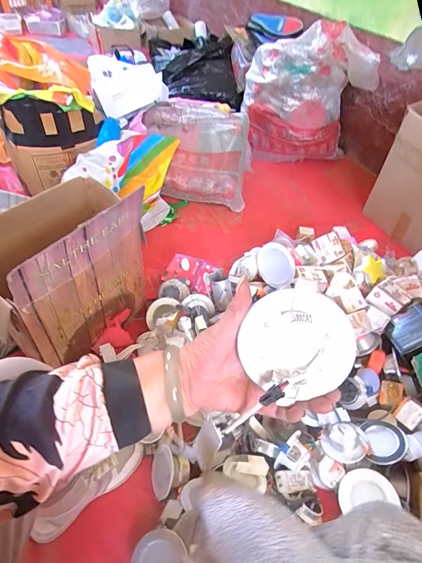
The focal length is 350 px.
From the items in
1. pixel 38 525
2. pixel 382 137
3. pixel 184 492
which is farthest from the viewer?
pixel 382 137

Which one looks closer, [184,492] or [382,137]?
[184,492]

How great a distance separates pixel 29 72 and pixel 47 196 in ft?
2.546

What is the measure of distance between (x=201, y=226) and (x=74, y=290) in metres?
0.688

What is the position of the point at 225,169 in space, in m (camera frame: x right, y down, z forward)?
(0.055, -0.424, 1.303)

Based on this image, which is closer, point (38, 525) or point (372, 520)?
point (372, 520)

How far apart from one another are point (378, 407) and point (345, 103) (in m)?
1.441

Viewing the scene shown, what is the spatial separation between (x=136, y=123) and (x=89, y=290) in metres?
0.929

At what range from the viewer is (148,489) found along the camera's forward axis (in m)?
0.728

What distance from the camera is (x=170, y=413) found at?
0.337 meters

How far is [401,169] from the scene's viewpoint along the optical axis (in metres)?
1.239

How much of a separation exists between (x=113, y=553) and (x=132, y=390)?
21.89 inches

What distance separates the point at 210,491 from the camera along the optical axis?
12.18 inches

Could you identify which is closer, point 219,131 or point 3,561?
point 3,561

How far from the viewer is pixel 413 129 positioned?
1126 mm

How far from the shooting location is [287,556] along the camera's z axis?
24.8 cm

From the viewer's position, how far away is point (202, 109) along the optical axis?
1.288m

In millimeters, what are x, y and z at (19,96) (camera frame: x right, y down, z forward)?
(-559, -540, 1011)

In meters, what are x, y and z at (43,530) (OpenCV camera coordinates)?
(-0.304, 0.452, 0.628)

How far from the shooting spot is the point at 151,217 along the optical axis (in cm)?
122.2

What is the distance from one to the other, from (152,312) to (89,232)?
37.4cm

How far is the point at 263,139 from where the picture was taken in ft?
5.104

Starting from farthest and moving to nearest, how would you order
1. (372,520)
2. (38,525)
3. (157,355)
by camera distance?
(38,525)
(157,355)
(372,520)
